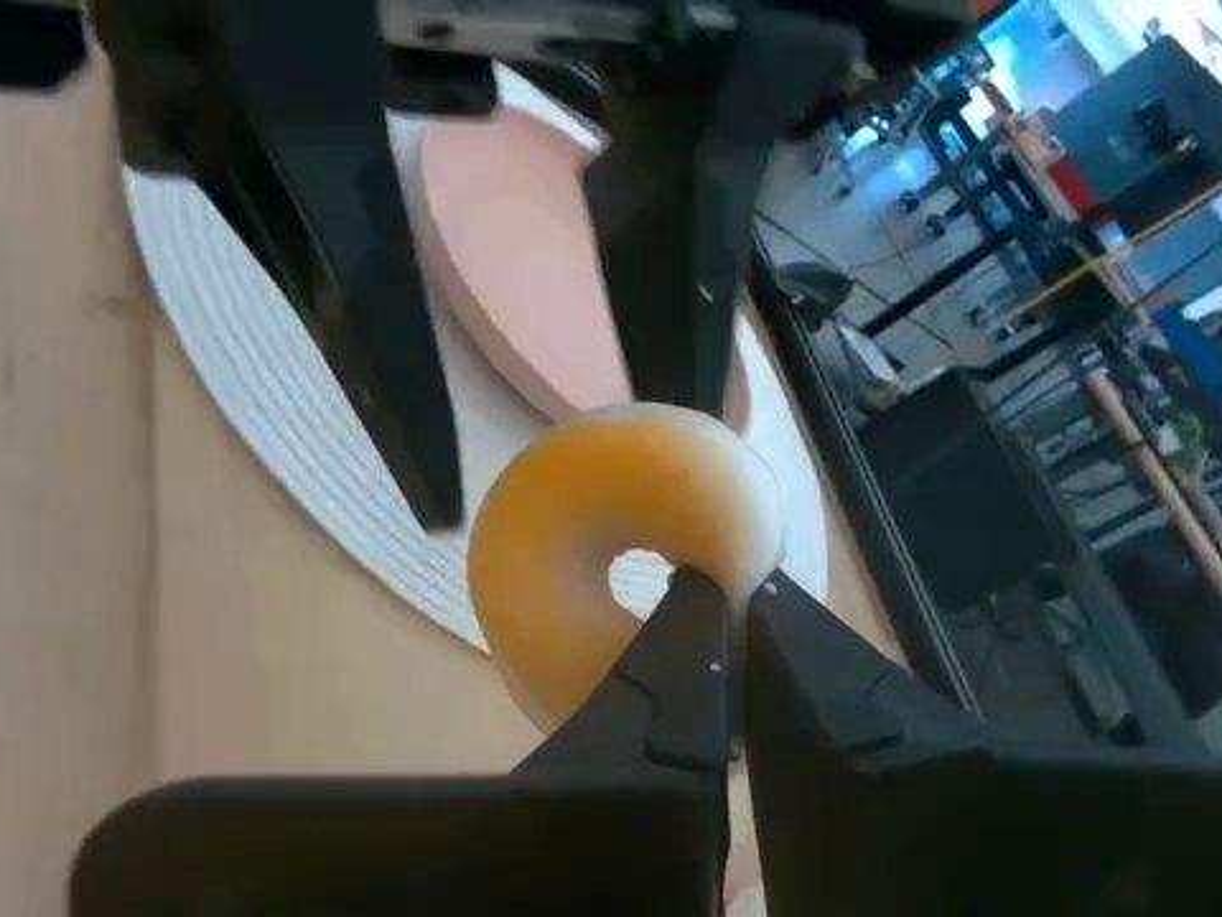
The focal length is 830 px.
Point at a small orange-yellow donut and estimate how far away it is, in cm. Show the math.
Location: (642, 480)
Opposite edges: (482, 622), (751, 452)
Size in pixels = √((751 − 482)² + (622 − 452)²) = 318 px
True size ≈ 4.3 cm
Distance = focal length × true size / size in pixels = 830 × 4.3 / 318 = 11.2 cm
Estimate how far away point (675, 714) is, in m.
0.067
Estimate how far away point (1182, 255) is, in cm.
332.1
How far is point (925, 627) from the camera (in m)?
0.470
